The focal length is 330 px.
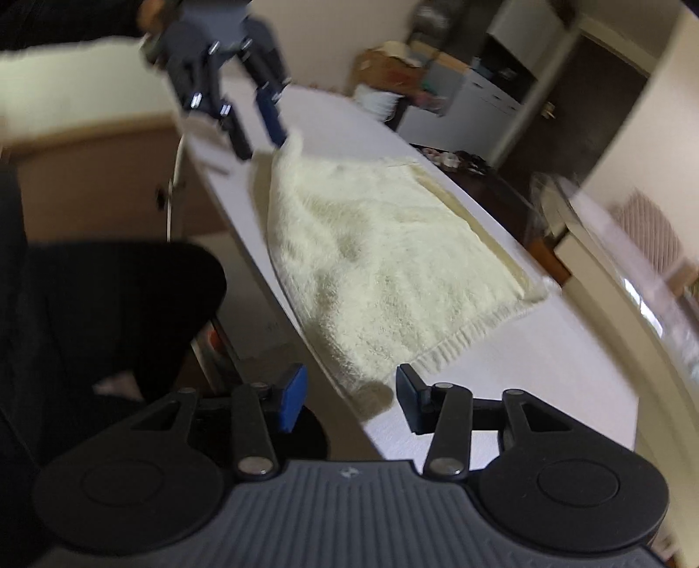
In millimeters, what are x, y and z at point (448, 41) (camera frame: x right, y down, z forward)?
(738, -1945, 1845)

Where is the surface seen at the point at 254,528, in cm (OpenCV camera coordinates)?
(-1.5, 3.5, 3.8)

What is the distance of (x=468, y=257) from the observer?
30.6 centimetres

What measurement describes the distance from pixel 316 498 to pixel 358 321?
0.470 feet

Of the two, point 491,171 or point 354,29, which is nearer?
point 354,29

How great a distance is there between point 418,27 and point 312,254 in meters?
2.426

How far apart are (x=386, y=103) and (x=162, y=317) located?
2035 millimetres

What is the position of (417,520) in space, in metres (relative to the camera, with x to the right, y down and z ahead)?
(0.010, 0.035, 0.040)

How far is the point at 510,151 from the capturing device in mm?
2911

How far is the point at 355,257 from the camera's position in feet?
0.743

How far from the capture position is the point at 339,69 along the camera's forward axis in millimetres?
1762

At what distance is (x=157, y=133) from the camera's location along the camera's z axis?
1389 mm

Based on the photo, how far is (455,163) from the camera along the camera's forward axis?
2504 mm

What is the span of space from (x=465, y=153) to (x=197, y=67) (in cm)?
302.4

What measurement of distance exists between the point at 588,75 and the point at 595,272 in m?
3.308

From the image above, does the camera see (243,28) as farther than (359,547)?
Yes

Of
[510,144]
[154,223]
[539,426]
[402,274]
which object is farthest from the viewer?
[510,144]

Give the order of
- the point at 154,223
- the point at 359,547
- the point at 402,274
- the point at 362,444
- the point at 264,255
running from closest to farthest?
the point at 359,547 < the point at 362,444 < the point at 264,255 < the point at 402,274 < the point at 154,223

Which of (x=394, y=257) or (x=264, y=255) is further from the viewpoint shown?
(x=394, y=257)

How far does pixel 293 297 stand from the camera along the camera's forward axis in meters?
0.187

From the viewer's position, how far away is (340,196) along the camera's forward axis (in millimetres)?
283

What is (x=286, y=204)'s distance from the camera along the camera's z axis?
0.228m

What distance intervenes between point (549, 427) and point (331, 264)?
16.9 centimetres
